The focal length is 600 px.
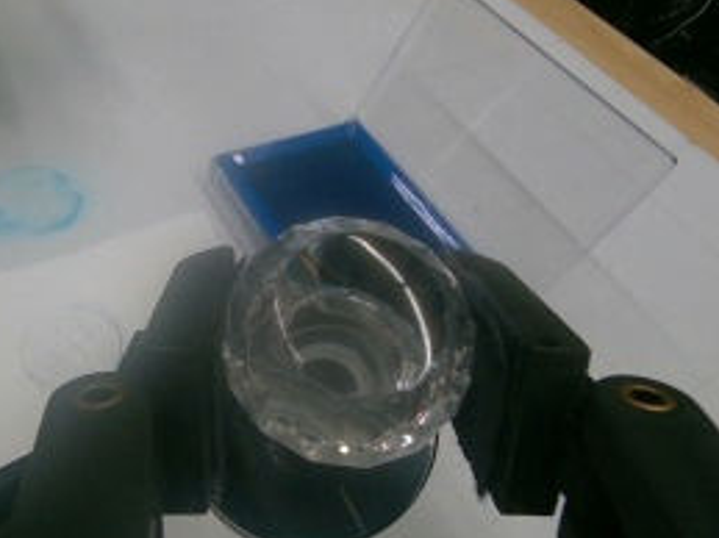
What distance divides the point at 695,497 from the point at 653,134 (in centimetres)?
40.3

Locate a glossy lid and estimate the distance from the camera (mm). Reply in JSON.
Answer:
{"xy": [517, 128], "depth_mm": 284}

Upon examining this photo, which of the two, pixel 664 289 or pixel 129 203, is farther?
pixel 664 289

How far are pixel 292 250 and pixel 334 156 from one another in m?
0.224

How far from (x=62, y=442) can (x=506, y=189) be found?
10.34 inches

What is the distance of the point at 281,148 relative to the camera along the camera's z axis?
305mm

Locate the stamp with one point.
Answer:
(345, 345)

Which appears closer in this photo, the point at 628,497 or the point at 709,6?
the point at 628,497

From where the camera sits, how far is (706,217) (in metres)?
0.372

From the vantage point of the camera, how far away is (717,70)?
1.908 m

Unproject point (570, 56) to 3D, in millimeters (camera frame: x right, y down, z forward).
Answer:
(151, -154, 460)

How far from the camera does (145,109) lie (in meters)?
0.322

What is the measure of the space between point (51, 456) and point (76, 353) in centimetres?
18.4

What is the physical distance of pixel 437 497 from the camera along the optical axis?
22.5 centimetres

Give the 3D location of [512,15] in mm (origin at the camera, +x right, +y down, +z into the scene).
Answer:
(114, -194, 480)

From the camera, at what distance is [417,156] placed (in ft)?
1.109

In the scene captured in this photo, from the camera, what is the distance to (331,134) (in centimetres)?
32.0

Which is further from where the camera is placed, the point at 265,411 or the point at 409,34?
the point at 409,34

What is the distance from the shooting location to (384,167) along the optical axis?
12.23 inches
